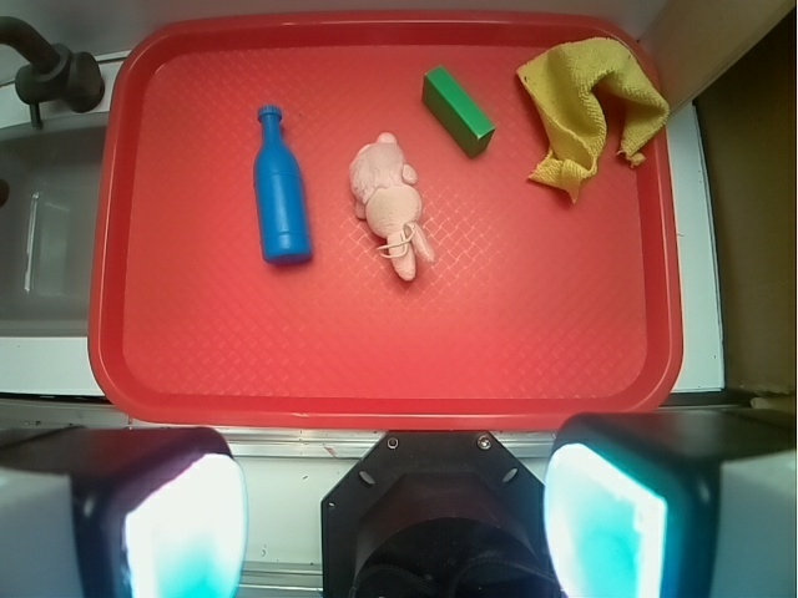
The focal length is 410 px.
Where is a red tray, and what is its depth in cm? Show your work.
Pixel: (375, 363)
Edge pixels: (98, 214), (674, 225)
Apparent size = sqrt((674 - 98)^2 + (225 - 214)^2) = 576 px
True size ≈ 41.6 cm
Distance from the camera = focal length * true size / apparent size = 410 * 41.6 / 576 = 29.6 cm
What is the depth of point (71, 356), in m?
0.300
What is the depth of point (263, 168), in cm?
27.3
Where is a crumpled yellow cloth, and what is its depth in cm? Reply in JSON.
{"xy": [589, 107], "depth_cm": 26.6}
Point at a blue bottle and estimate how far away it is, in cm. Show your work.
Pixel: (282, 203)
Edge pixels: (269, 104), (288, 263)
Apparent size = sqrt((288 - 269)^2 + (263 - 104)^2) = 160 px
True size ≈ 11.4 cm
Distance from the camera = focal length * true size / apparent size = 410 * 11.4 / 160 = 29.2 cm
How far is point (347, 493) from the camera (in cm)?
26.7
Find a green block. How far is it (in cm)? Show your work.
Pixel: (455, 110)
Edge pixels: (425, 74), (486, 147)
Apparent size = sqrt((486 - 425)^2 + (147 - 74)^2) = 95 px
True size ≈ 6.6 cm
Distance from the camera = focal length * true size / apparent size = 410 * 6.6 / 95 = 28.5 cm
